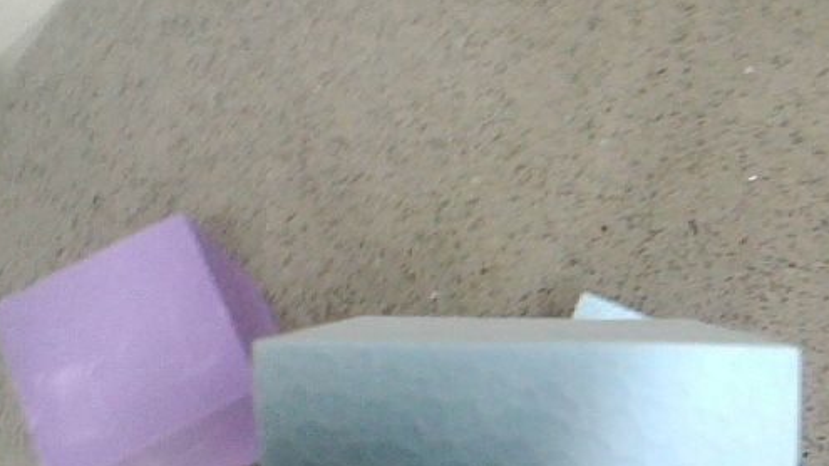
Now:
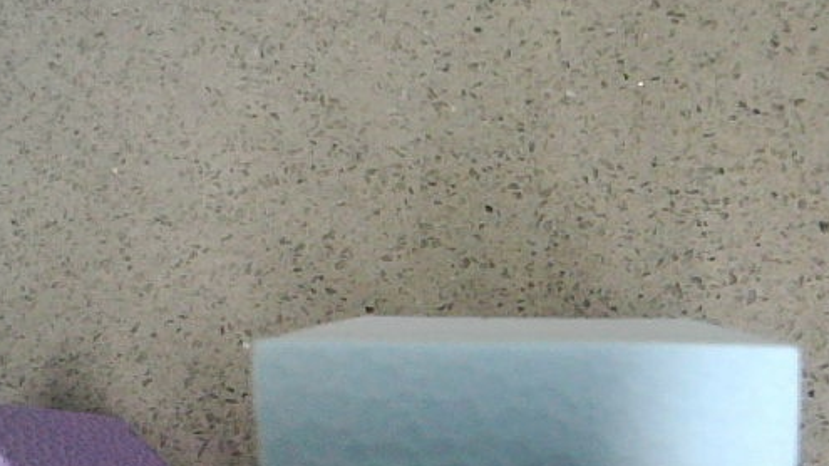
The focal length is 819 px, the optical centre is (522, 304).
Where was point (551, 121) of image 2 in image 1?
[674, 181]
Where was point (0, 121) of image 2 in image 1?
[230, 17]
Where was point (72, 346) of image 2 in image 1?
[233, 214]
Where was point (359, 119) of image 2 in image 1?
[523, 124]
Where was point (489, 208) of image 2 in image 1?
[604, 229]
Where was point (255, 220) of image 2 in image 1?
[415, 170]
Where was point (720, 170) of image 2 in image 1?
[792, 265]
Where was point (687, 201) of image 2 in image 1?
[759, 279]
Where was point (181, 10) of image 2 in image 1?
out of view
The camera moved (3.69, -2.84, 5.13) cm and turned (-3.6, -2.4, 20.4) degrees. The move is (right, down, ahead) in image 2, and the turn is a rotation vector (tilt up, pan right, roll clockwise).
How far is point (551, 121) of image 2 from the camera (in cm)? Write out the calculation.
Same point in image 1: (674, 181)
Lens distortion: small
Corrected for the turn = (674, 181) rotated by (3.6, 2.4, -20.4) degrees = (648, 75)
Disparity in x = 648 - 551 = 97 px
Pixels from centre = 648 - 522 = 126 px
Depth = (focal length * move right - pixels from centre * move ahead) / disparity = (819 * 3.69 - 126 * 5.13) / 97 = (3022.11 - 646.38) / 97 = 2375.73 / 97 = 24.5 cm
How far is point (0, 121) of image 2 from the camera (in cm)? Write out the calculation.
Same point in image 1: (230, 17)
Lens distortion: small
Corrected for the turn = (230, 17) rotated by (3.6, 2.4, -20.4) degrees = (172, 80)
Disparity in x = 172 - 0 = 172 px
Pixels from centre = 172 - 522 = -350 px
Depth = (focal length * move right - pixels from centre * move ahead) / disparity = (819 * 3.69 - (-350) * 5.13) / 172 = (3022.11 - (-1795.5)) / 172 = 4817.61 / 172 = 28.0 cm
